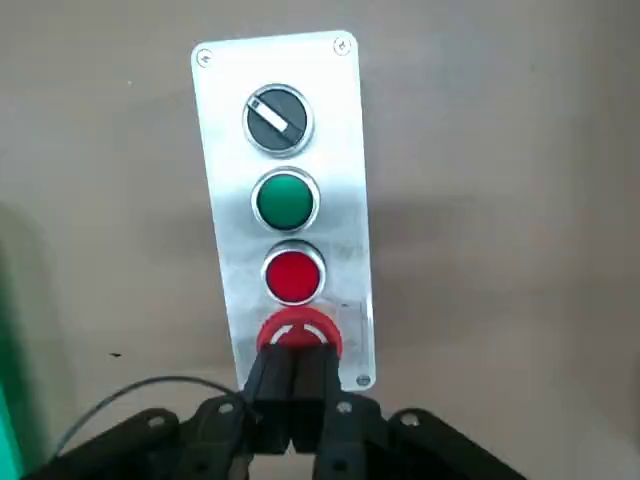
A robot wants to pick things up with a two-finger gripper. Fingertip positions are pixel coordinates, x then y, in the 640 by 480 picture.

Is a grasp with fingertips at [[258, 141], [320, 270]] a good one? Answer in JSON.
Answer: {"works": false, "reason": "too_narrow"}

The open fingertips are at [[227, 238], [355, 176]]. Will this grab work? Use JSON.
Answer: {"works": true}

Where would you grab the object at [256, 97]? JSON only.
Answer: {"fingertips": [[206, 214], [367, 203]]}

